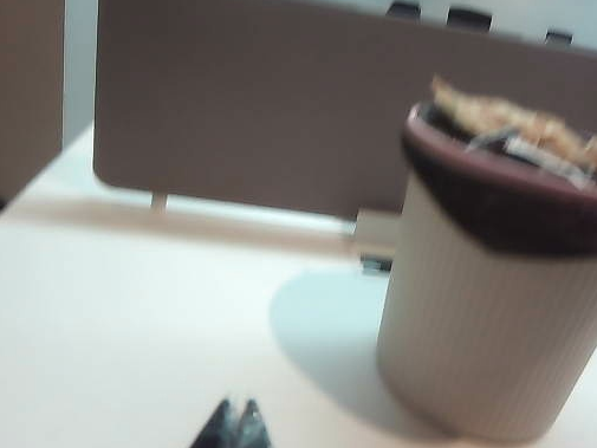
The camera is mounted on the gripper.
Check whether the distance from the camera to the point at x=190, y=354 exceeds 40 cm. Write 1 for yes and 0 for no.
1
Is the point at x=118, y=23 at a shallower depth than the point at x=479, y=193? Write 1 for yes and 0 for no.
0
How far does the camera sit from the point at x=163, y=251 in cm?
74.4 cm
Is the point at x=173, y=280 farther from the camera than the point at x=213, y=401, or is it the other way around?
The point at x=173, y=280
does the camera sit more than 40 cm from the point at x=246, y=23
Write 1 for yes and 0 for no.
1
